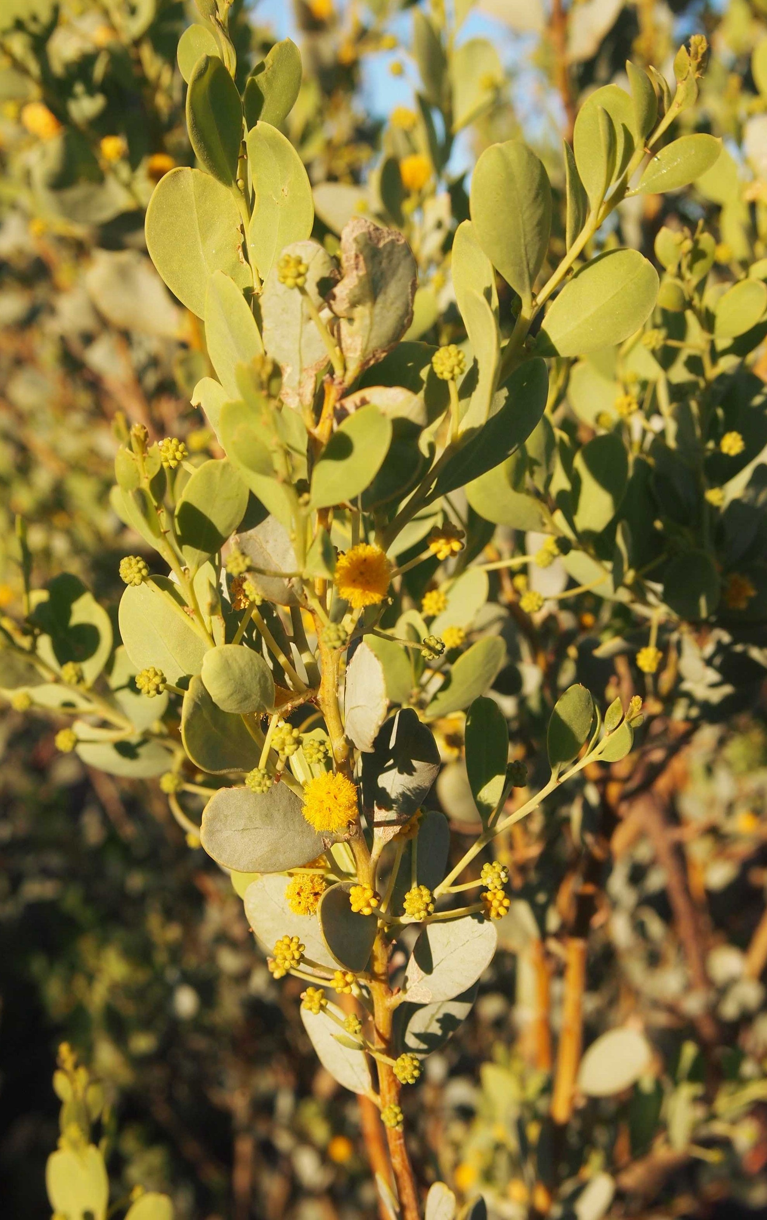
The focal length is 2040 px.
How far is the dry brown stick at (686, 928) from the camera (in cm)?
71.3
